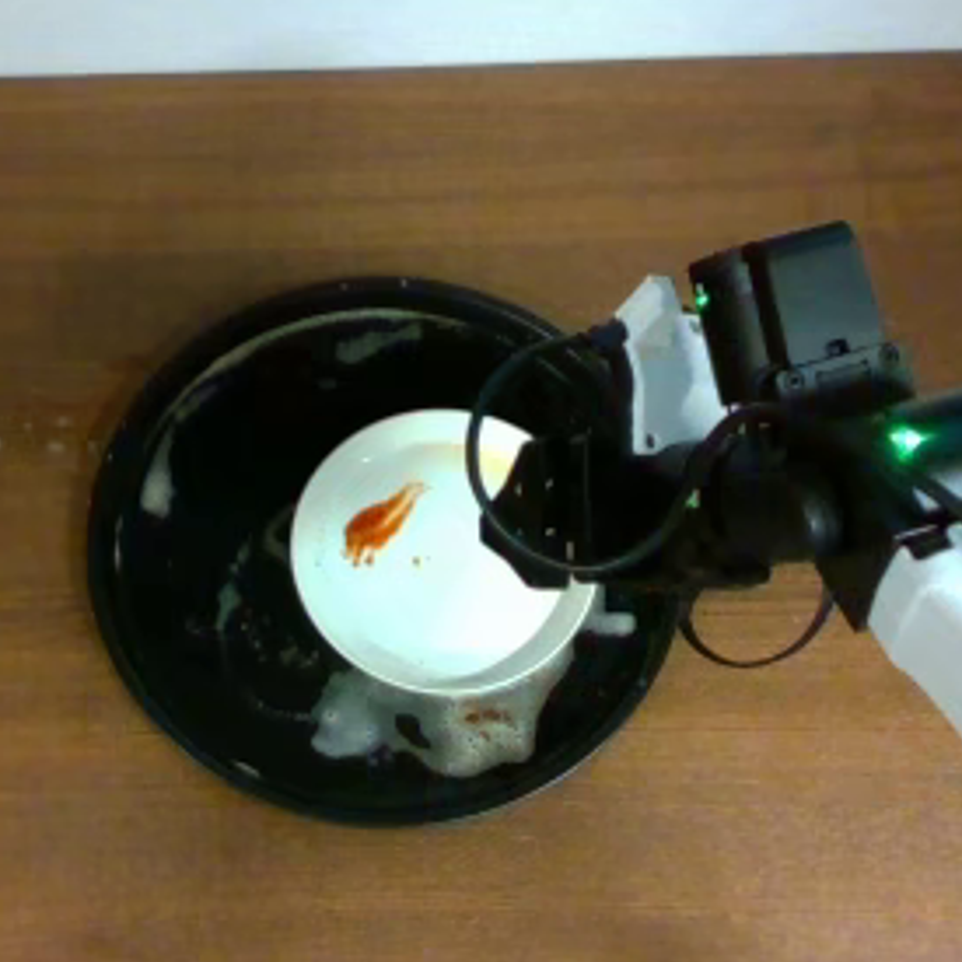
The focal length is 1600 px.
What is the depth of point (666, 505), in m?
0.669
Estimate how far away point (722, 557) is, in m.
0.658
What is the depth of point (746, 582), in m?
0.715
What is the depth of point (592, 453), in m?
0.680
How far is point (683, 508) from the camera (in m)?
0.660
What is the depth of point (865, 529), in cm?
52.6
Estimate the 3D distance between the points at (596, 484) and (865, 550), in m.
0.164
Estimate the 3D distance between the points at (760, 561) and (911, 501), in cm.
13.2
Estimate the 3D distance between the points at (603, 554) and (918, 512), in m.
0.178
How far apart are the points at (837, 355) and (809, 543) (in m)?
0.085
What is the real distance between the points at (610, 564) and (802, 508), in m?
0.144
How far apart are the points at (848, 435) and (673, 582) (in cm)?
16.8
